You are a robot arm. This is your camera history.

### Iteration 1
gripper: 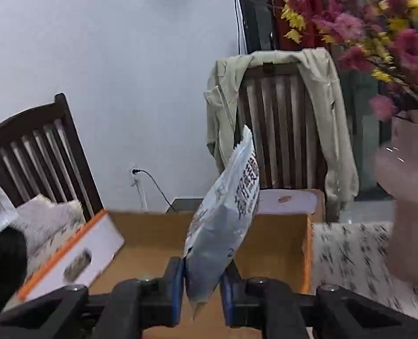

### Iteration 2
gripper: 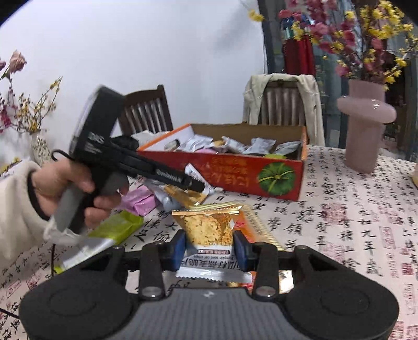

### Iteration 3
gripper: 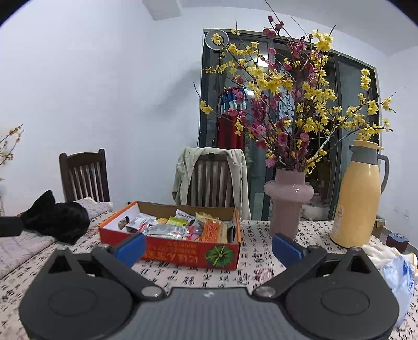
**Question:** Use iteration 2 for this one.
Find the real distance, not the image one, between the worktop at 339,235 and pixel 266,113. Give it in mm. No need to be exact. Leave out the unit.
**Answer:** 1129

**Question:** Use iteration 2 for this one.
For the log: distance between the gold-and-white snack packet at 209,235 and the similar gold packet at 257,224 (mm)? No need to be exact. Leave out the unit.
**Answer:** 135

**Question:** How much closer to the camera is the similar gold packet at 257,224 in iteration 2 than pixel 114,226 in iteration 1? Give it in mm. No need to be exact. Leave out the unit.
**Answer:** 272

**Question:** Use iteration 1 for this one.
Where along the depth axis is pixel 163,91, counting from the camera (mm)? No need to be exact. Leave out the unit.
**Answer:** 1751

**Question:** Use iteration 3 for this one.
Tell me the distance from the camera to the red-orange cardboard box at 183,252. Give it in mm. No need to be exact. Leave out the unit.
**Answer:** 381

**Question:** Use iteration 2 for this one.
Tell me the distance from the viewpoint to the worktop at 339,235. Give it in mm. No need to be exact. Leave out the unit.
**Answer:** 208

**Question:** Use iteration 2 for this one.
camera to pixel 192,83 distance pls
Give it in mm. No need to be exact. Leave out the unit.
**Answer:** 1463

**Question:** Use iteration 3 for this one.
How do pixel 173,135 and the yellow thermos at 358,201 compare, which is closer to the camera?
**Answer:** yellow thermos at 358,201

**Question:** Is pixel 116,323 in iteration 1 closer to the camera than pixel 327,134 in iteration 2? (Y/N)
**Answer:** Y

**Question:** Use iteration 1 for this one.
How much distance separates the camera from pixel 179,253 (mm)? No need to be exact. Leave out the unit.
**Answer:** 492

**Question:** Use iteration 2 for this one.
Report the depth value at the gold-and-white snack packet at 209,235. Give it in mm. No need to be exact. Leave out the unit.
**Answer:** 130

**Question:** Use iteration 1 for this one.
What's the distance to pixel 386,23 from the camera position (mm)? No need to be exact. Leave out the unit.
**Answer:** 251

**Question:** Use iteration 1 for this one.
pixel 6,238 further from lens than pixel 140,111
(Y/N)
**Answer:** N

